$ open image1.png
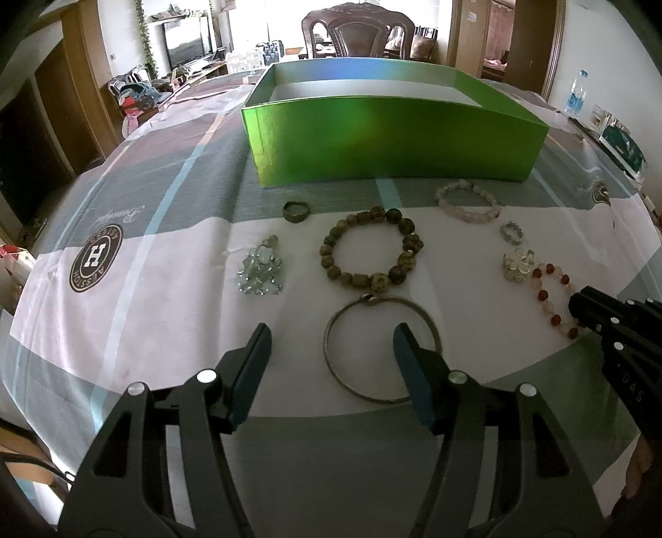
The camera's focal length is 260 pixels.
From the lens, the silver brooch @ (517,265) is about 0.137m away.
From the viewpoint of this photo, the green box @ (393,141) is 0.174m away.
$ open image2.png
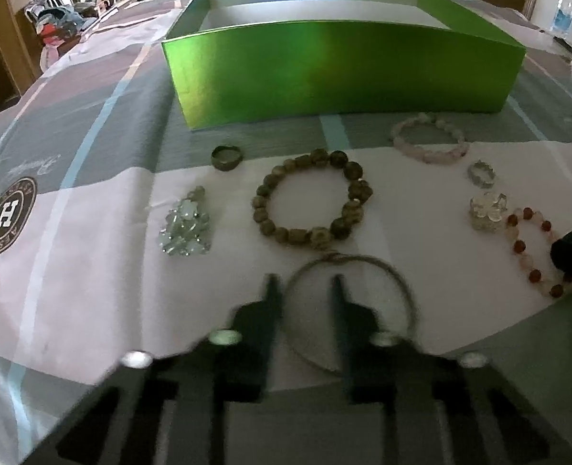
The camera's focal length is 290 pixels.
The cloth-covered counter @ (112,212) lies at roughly 0.160m from the camera.
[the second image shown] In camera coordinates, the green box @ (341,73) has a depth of 0.168m.
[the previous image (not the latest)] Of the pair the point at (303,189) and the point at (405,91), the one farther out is the point at (405,91).
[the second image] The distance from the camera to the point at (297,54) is 0.154m.
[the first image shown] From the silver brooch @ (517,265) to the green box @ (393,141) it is 0.127m.
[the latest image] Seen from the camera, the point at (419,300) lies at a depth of 0.126m.
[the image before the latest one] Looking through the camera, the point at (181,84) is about 2.393m away.
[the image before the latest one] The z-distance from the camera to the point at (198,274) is 0.152m.
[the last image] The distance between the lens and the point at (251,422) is 0.102m.
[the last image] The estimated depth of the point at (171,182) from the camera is 0.172m.
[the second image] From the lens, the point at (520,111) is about 0.211m away.
